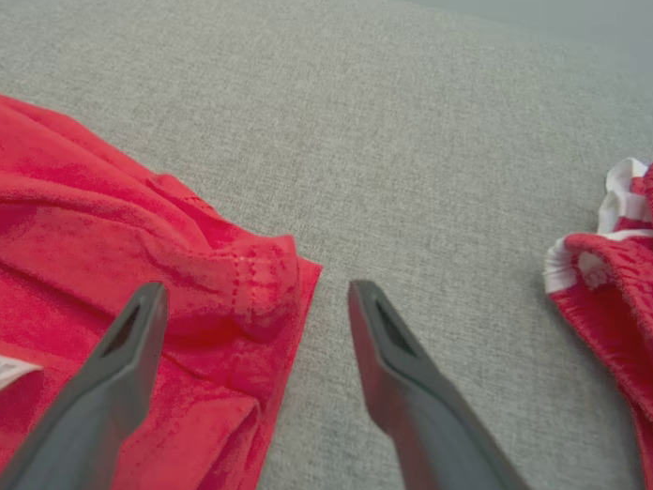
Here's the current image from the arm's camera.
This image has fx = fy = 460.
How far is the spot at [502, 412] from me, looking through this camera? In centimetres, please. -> The spot at [502, 412] sits about 15.4 centimetres away.
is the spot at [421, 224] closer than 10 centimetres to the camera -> nope
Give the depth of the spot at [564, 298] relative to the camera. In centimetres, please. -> The spot at [564, 298] sits about 17.8 centimetres away.
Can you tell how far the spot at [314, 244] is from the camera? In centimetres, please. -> Depth: 17.8 centimetres.
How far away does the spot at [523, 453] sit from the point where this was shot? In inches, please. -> About 5.8 inches.
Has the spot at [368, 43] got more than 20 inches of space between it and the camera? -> nope
